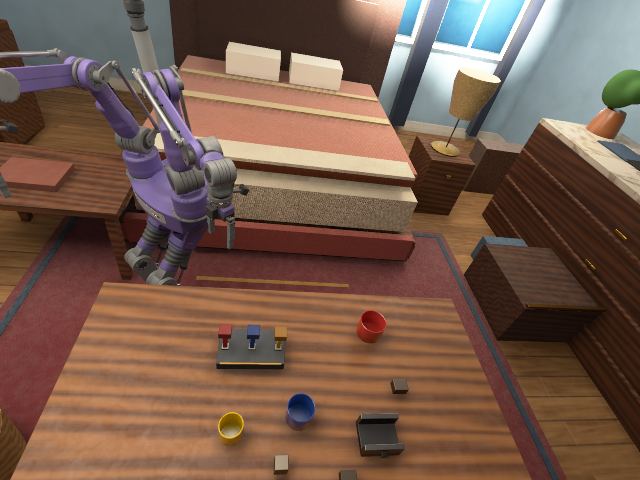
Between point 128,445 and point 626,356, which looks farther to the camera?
point 626,356

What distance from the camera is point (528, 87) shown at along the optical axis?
14.135 ft

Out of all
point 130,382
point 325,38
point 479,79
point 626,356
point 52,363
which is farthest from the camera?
point 325,38

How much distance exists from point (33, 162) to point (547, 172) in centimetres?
334.3

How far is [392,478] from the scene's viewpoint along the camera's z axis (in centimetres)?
91.7

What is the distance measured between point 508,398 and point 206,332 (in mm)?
1793

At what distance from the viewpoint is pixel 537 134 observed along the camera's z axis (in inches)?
110.59

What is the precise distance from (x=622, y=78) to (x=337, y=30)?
2.31m

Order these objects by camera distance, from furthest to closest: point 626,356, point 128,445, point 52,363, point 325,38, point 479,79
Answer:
point 325,38 → point 479,79 → point 626,356 → point 52,363 → point 128,445

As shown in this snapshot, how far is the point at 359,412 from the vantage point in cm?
102.7

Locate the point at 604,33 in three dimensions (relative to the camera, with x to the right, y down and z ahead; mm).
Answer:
(2742, -1990, 3382)

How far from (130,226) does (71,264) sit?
1.345ft

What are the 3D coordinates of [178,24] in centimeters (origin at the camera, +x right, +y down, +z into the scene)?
(-129.4, -197.0, 320.8)

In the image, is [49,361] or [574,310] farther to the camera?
[574,310]

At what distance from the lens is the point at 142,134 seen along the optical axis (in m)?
1.45

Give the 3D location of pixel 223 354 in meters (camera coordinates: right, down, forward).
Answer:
(-0.288, 0.342, 1.047)

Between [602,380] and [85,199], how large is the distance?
123.89 inches

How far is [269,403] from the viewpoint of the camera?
100.0 centimetres

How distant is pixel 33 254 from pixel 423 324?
2320mm

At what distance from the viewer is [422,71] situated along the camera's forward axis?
4.01 meters

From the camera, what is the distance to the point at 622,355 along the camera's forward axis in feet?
6.72

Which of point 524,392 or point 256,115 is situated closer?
point 524,392

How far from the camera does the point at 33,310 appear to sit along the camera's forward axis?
1879 millimetres
